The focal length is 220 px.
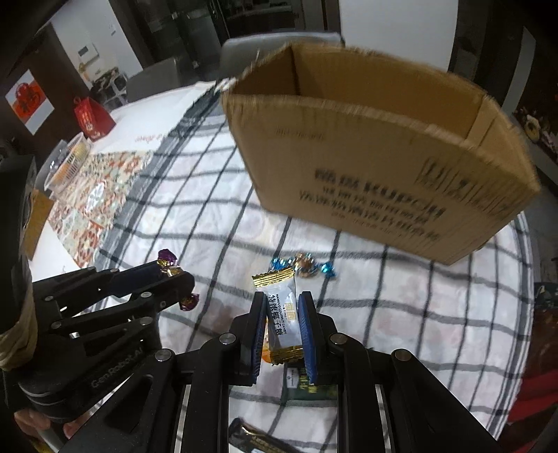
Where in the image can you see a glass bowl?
(66, 164)

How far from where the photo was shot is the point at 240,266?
0.759ft

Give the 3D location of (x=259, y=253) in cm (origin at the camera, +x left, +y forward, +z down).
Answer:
(2.4, 23.4, 1.5)

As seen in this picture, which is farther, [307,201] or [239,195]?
[239,195]

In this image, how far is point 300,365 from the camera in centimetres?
17.0

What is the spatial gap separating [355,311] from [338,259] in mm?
57

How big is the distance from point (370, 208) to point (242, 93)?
5.41 inches

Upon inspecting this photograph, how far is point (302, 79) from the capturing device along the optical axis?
0.674ft

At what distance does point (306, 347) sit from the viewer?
0.270 feet

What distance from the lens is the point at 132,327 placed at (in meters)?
0.079

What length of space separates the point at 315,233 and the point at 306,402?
0.179 metres

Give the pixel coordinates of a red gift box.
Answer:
(92, 118)

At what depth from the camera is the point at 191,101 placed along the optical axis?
43.4 cm

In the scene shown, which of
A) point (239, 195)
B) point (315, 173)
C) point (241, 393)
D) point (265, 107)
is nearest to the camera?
point (265, 107)

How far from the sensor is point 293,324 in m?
0.116

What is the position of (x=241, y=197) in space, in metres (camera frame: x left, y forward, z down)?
(0.053, 0.270, -0.055)

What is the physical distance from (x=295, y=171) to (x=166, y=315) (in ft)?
0.703

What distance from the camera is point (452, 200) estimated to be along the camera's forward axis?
110 mm

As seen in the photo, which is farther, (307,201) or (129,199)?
(129,199)
